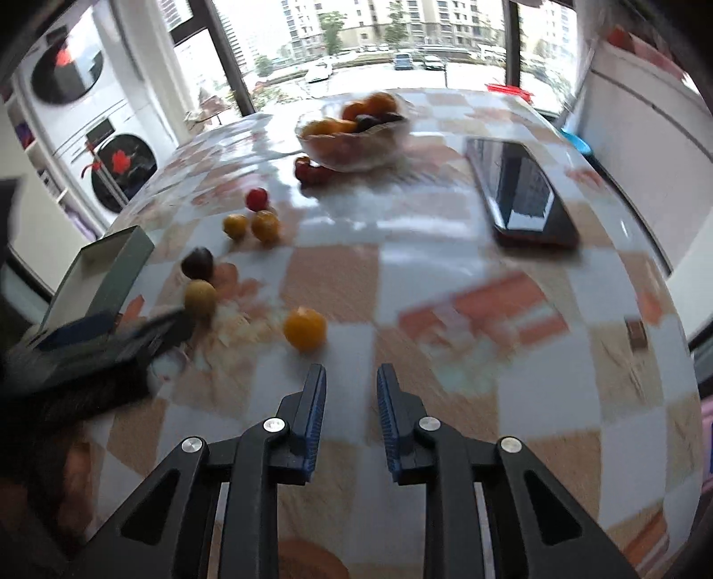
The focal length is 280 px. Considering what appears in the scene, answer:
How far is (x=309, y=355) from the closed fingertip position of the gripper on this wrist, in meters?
0.032

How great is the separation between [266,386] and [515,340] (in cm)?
14.0

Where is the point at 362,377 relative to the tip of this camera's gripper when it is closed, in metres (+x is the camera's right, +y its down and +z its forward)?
(0.005, 0.001, 0.008)

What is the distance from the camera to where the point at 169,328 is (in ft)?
0.377

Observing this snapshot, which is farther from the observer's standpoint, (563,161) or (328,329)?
(563,161)

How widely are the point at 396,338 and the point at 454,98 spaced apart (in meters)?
0.441

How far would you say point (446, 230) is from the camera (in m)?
0.181

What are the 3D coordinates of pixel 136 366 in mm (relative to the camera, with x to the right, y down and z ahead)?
(-78, 22, 76)

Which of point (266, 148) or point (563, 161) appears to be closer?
point (563, 161)

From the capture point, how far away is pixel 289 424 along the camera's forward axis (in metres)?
0.078

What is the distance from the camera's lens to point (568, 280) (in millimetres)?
139

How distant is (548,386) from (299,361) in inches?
5.42

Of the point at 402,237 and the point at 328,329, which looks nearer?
the point at 328,329

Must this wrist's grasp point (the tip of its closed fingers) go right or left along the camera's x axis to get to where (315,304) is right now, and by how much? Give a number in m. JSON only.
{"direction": "left", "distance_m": 0.022}

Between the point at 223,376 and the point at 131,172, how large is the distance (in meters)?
1.636

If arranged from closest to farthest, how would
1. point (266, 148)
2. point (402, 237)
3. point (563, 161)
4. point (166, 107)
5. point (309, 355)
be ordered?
point (309, 355) → point (402, 237) → point (563, 161) → point (266, 148) → point (166, 107)

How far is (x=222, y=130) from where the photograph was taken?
0.472 metres

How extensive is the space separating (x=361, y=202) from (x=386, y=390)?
0.548 ft

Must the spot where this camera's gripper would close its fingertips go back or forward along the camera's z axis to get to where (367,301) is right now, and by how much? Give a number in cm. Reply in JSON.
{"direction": "forward", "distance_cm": 3.3}

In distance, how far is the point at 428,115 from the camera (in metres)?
0.306

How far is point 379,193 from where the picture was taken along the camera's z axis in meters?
0.218

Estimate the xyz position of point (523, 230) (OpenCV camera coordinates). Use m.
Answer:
(0.122, -0.052, 0.159)

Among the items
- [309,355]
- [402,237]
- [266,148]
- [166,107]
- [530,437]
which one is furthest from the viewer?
[166,107]

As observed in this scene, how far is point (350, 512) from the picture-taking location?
10.1cm

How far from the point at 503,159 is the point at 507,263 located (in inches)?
5.25

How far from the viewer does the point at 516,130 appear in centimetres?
25.5

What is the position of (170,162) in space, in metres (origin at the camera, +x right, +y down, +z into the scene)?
(-0.397, -0.317, 0.455)
